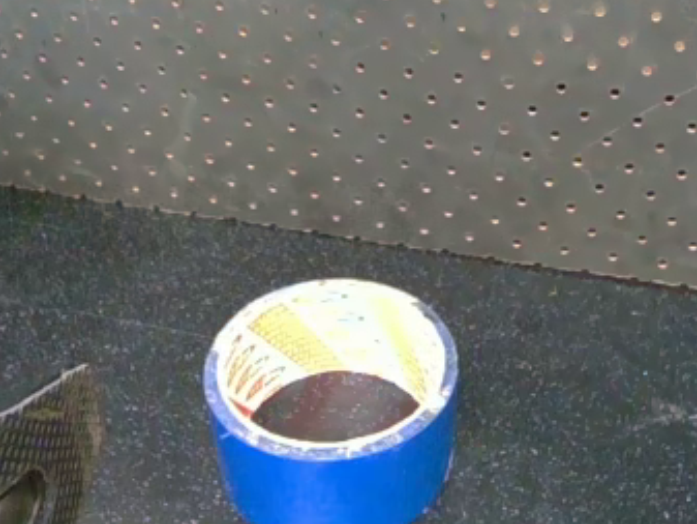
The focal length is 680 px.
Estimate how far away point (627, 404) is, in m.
0.293
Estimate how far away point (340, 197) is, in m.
0.387
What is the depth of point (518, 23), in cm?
32.5
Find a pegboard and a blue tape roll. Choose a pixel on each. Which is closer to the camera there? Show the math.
Pegboard: pixel (667, 52), depth ≈ 31.4 cm
Blue tape roll: pixel (302, 485), depth ≈ 22.1 cm
Comparison: 22.1 < 31.4
Closer to the camera: blue tape roll
